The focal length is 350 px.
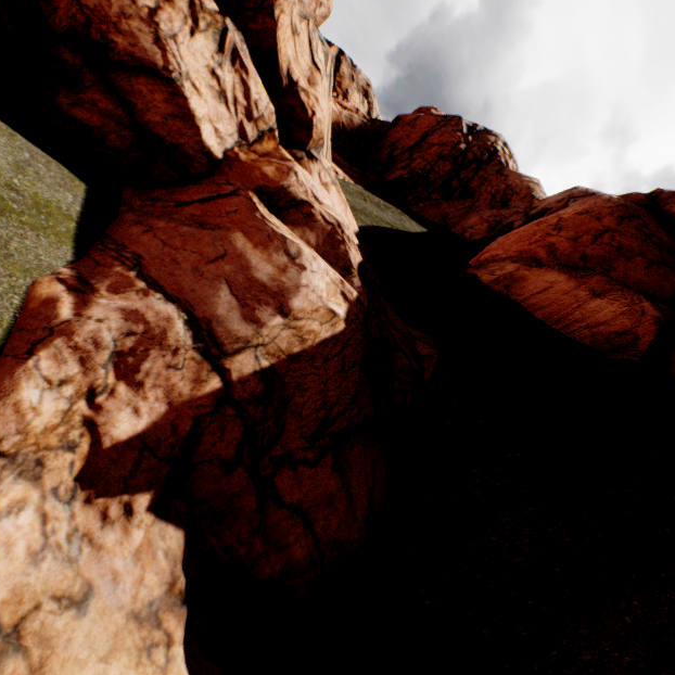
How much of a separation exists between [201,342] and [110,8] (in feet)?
24.9

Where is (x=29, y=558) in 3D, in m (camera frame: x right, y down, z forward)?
(-3.12, 2.24, 3.52)

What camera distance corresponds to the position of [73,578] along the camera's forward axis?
3696 millimetres

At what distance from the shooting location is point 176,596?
4337 mm

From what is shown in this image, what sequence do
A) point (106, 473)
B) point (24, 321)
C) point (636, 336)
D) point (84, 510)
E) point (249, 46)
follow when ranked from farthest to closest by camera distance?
point (636, 336) → point (249, 46) → point (24, 321) → point (106, 473) → point (84, 510)

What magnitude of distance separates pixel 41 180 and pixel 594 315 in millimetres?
16933

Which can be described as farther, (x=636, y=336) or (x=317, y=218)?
(x=636, y=336)

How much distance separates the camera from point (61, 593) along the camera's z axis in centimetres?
354

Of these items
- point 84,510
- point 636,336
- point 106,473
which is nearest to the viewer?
point 84,510

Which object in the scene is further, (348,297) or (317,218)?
(317,218)

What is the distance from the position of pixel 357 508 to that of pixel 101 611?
14.0 feet

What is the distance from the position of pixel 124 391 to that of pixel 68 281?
2409mm

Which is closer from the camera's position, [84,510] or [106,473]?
[84,510]

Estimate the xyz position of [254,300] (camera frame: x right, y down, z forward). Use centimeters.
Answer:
(-155, -70, 646)

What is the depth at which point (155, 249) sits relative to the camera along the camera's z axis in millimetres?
6934

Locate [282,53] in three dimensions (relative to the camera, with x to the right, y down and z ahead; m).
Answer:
(-1.75, -9.03, 11.05)

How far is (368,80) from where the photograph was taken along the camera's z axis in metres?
60.3

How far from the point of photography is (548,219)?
15909mm

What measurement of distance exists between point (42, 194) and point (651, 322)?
18.0 m

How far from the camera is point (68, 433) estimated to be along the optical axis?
4.39 meters

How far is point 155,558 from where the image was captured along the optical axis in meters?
4.45

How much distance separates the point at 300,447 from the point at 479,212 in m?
27.8

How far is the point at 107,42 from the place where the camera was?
735 centimetres
